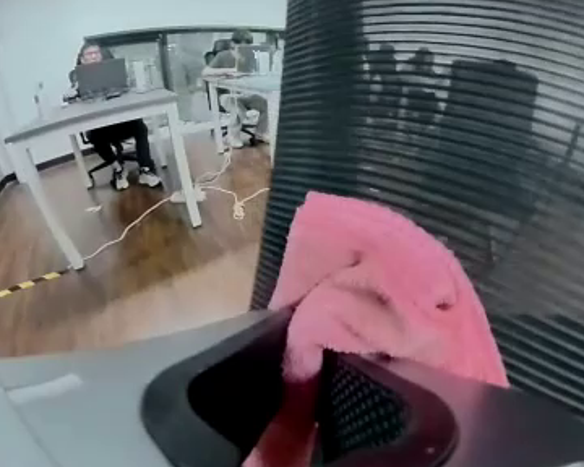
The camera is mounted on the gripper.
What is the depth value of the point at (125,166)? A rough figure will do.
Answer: ~209 cm.
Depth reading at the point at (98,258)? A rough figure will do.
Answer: ~119 cm.
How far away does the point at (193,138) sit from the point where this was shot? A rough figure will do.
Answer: ~268 cm.
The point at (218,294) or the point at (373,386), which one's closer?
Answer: The point at (373,386).
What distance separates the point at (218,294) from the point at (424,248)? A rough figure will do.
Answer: ~109 cm.
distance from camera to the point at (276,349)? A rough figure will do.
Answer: ~10 cm.
